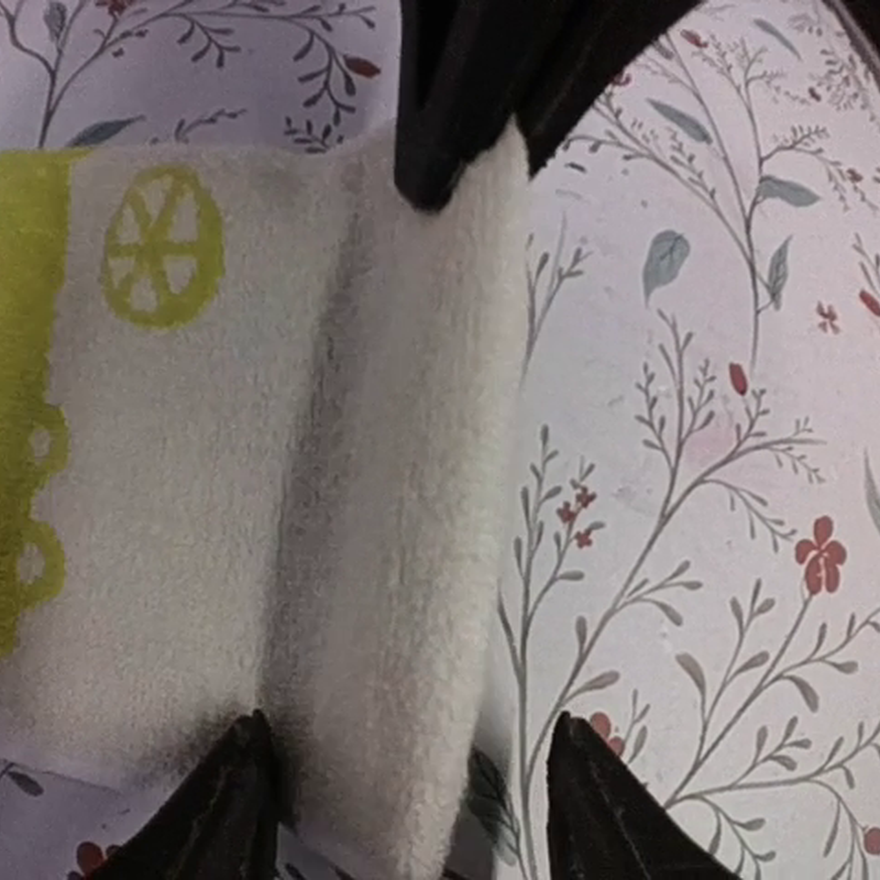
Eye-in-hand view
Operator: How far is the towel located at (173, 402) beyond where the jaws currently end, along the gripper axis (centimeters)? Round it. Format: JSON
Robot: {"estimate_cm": 4}
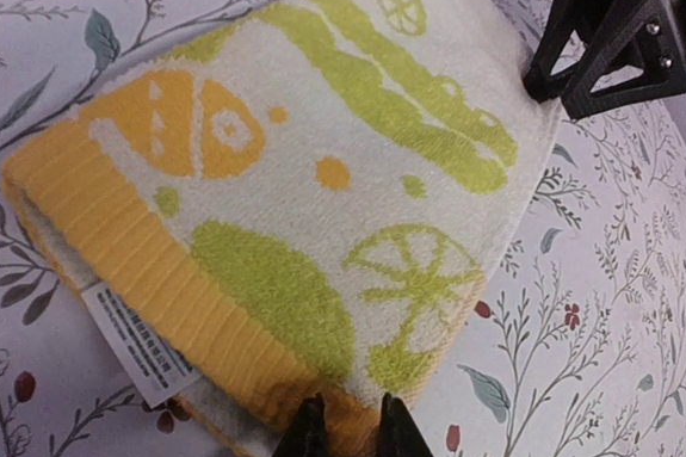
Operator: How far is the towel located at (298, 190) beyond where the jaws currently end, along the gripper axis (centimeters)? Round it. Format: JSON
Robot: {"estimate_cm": 4}
